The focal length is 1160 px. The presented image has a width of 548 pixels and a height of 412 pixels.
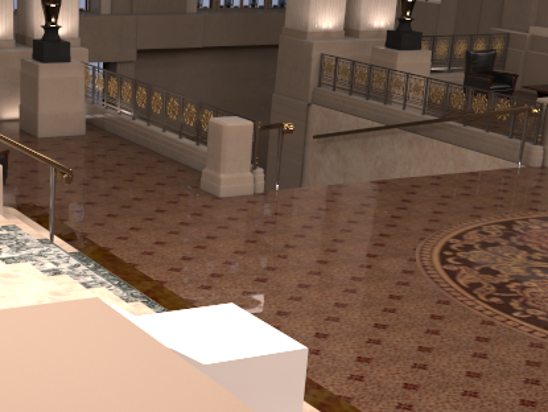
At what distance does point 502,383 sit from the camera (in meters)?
8.38

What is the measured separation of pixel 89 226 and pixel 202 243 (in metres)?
1.22

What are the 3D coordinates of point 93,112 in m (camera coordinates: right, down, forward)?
(-2.59, -1.33, 16.86)

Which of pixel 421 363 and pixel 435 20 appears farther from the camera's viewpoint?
pixel 435 20

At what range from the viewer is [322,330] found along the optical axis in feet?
30.1

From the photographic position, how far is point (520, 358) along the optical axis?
8897 mm

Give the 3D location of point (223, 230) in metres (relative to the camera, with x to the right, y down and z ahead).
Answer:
(-0.51, 0.25, 11.83)

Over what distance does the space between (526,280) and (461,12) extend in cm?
1381

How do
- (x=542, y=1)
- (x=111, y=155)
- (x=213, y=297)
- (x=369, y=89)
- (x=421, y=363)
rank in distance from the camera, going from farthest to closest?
1. (x=542, y=1)
2. (x=369, y=89)
3. (x=111, y=155)
4. (x=213, y=297)
5. (x=421, y=363)

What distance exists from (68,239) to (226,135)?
2607mm

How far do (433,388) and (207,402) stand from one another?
3.24 m

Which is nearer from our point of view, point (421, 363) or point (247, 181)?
point (421, 363)

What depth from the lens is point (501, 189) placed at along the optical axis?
14358 millimetres

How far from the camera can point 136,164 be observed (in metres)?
14.5

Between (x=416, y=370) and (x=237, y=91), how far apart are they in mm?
19497

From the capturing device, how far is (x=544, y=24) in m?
22.2

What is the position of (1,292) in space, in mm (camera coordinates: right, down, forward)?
(-1558, 484, 6578)

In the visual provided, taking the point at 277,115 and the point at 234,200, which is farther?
the point at 277,115

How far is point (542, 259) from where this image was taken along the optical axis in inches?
456

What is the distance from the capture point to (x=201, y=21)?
84.8 ft

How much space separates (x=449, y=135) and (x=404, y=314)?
7657mm

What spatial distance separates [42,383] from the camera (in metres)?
5.35

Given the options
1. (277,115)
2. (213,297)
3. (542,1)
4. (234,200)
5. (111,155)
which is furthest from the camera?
(542,1)
